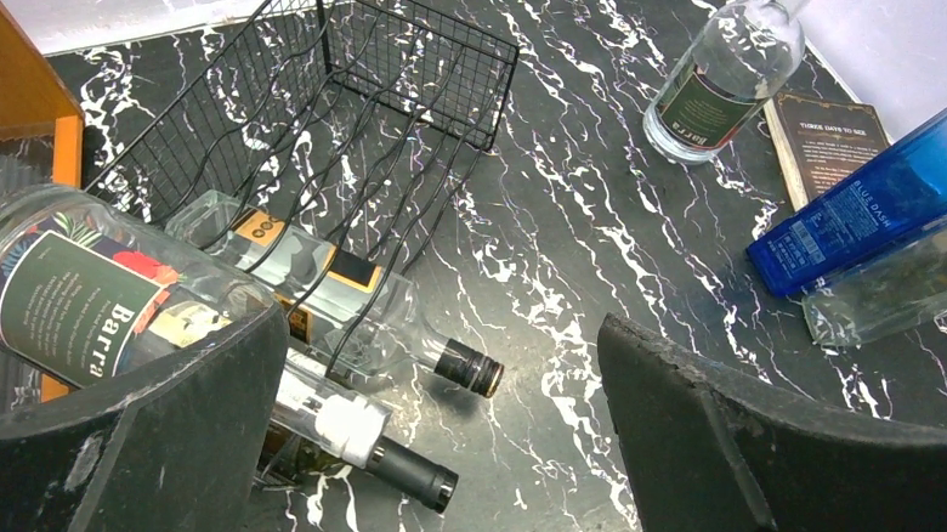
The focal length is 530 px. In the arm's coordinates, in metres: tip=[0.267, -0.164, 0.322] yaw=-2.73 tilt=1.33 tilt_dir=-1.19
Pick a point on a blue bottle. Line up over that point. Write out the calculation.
Blue bottle: pixel (908, 188)
Going straight down, the gripper lands at: (393, 442)
Gap right in the image ≈ 0.366 m
Gap up in the image ≈ 0.164 m
Image right, in the arm's axes = (cos(yaw), sin(yaw)) = (cos(-2.73), sin(-2.73)) = (-0.916, -0.400)
Image up, in the arm's axes = (-sin(yaw), cos(yaw)) = (0.400, -0.916)
Move = gap right × image right + gap up × image up = 0.366 × (-0.916, -0.400) + 0.164 × (0.400, -0.916) = (-0.270, -0.297) m
Target = tip + move = (0.267, -0.164) + (-0.270, -0.297) = (-0.003, -0.461) m
Distance to move = √((-0.270)² + (-0.297)²) = 0.401 m
Already lined up (within 0.02 m)? 0.401 ≥ 0.02, so no
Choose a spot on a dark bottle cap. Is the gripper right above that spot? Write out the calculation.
Dark bottle cap: pixel (465, 366)
Going straight down, the gripper lands at: (393, 442)
Gap right in the image ≈ 0.048 m
Gap up in the image ≈ 0.048 m
Image right, in the arm's axes = (cos(yaw), sin(yaw)) = (cos(-2.73), sin(-2.73)) = (-0.916, -0.400)
Image up, in the arm's axes = (-sin(yaw), cos(yaw)) = (0.400, -0.916)
Move = gap right × image right + gap up × image up = 0.048 × (-0.916, -0.400) + 0.048 × (0.400, -0.916) = (-0.025, -0.063) m
Target = tip + move = (0.267, -0.164) + (-0.025, -0.063) = (0.242, -0.227) m
Distance to move = √((-0.025)² + (-0.063)²) = 0.068 m
Lined up (within 0.02 m)? 0.068 ≥ 0.02, so no
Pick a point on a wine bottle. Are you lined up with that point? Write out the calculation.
Wine bottle: pixel (219, 226)
Going straight down, the gripper lands at: (393, 442)
Gap right in the image ≈ -0.145 m
Gap up in the image ≈ 0.148 m
Image right, in the arm's axes = (cos(yaw), sin(yaw)) = (cos(-2.73), sin(-2.73)) = (-0.916, -0.400)
Image up, in the arm's axes = (-sin(yaw), cos(yaw)) = (0.400, -0.916)
Move = gap right × image right + gap up × image up = -0.145 × (-0.916, -0.400) + 0.148 × (0.400, -0.916) = (0.192, -0.078) m
Target = tip + move = (0.267, -0.164) + (0.192, -0.078) = (0.459, -0.242) m
Distance to move = √(0.192² + (-0.078)²) = 0.207 m
Lined up (within 0.02 m)? 0.207 ≥ 0.02, so no
